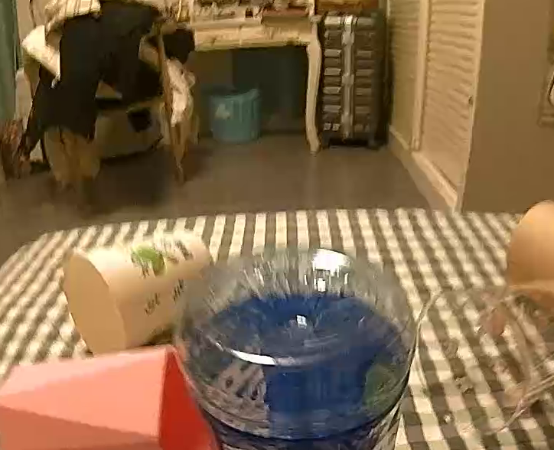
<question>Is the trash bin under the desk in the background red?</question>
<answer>No, it's blue.</answer>
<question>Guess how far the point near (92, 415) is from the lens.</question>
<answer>16.4cm.</answer>
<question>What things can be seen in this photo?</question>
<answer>A clear plastic container with something blue in it, a paper cup on its side, a pink object, a checkered cloth, a desk, a chair with clothes on it, a blue bin and a suitcase.</answer>
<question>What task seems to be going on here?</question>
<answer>It looks like items on a checkered tablecloth, such as a paper cup and a clear plastic container, are being handled or tidied, though the exact task isn't clear.</answer>
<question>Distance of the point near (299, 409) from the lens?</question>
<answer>11.0cm.</answer>
